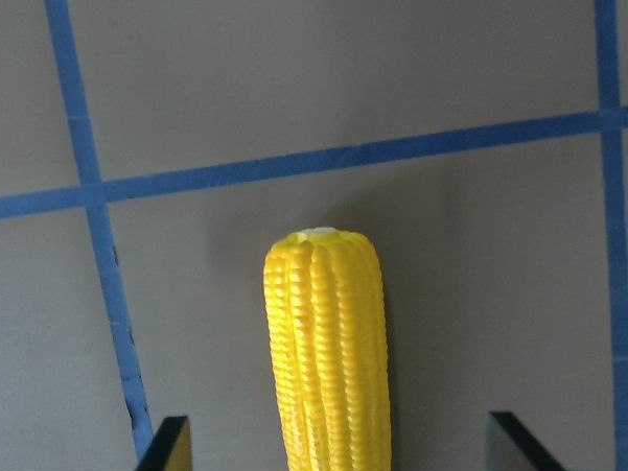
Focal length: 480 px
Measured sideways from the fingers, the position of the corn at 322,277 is 0.1 inches left.
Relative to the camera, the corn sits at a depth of 7.5 inches.
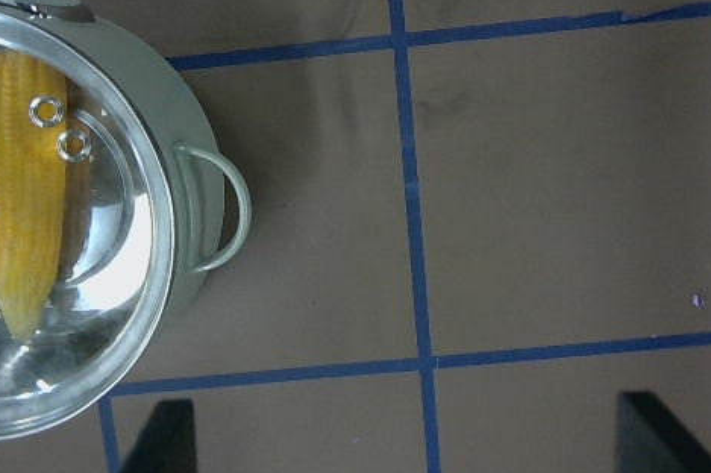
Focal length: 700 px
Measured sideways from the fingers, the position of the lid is 8.2 inches left.
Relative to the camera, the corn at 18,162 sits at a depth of 16.1 inches.
